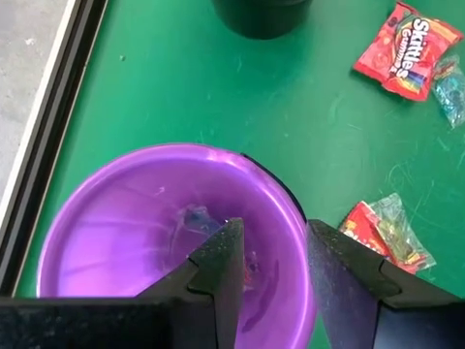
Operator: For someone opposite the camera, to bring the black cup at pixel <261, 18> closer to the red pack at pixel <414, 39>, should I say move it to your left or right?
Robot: Left
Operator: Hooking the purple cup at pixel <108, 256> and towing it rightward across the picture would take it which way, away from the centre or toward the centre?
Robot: Toward the centre
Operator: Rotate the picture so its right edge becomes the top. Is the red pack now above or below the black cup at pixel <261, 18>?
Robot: Above
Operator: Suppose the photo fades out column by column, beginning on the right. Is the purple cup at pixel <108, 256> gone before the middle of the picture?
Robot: No
